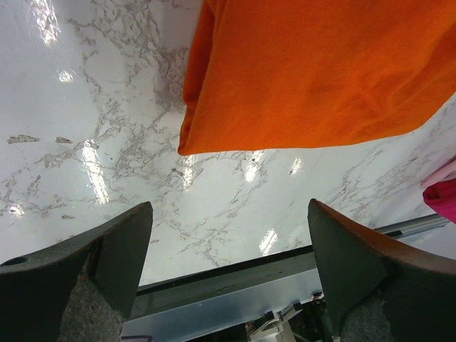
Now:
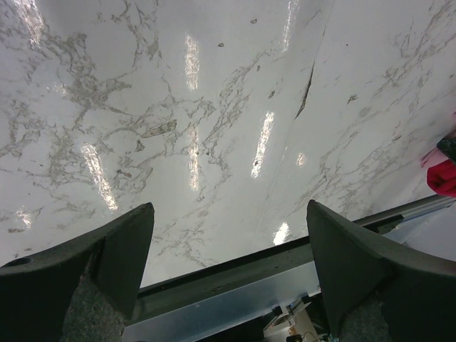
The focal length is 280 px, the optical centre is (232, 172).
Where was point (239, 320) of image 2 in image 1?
[232, 322]
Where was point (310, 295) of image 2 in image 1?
[302, 302]
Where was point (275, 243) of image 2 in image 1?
[286, 248]
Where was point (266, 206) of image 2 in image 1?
[288, 212]
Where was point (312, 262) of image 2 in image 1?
[312, 270]
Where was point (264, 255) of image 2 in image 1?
[272, 259]
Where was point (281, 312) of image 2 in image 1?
[272, 317]
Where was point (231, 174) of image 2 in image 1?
[266, 181]
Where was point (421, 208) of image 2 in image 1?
[419, 226]
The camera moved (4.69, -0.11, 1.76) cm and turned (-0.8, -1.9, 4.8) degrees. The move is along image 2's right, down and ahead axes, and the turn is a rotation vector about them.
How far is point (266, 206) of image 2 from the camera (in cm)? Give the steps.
In image 1: (288, 212)
Lens distortion: small
Corrected for the turn = (288, 212) rotated by (0.8, 1.9, -4.8) degrees = (301, 203)
Parallax in x = 301 - 266 = 35 px
Pixels from centre = 301 - 232 = 69 px
Depth = (focal length * move right - pixels from centre * move ahead) / parallax = (280 * 4.69 - 69 * 1.76) / 35 = (1313.2 - 121.44) / 35 = 1191.76 / 35 = 34.1 cm
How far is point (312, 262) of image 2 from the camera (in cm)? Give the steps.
In image 1: (312, 270)
Lens distortion: small
Corrected for the turn = (312, 270) rotated by (0.8, 1.9, -4.8) degrees = (330, 259)
Parallax in x = 330 - 312 = 18 px
Pixels from centre = 330 - 232 = 98 px
Depth = (focal length * move right - pixels from centre * move ahead) / parallax = (280 * 4.69 - 98 * 1.76) / 18 = (1313.2 - 172.48) / 18 = 1140.72 / 18 = 63.4 cm
